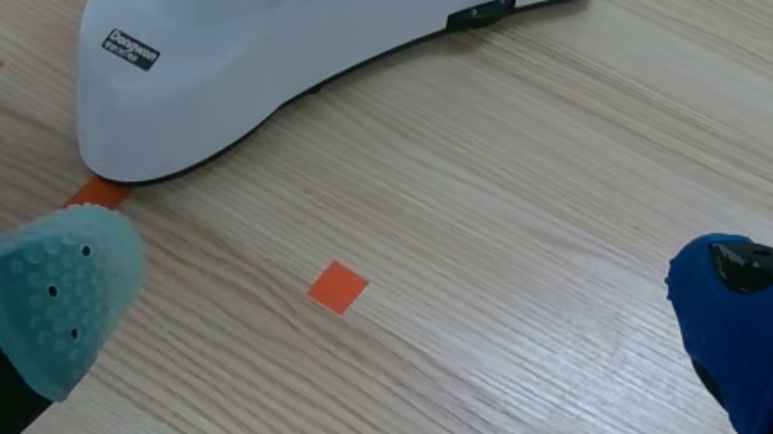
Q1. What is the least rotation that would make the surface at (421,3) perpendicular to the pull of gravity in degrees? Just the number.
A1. 83

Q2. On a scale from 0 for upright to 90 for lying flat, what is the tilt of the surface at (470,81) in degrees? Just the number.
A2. 90

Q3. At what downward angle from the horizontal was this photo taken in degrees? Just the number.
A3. 59

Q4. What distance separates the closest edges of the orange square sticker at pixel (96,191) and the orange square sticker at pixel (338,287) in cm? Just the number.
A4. 10

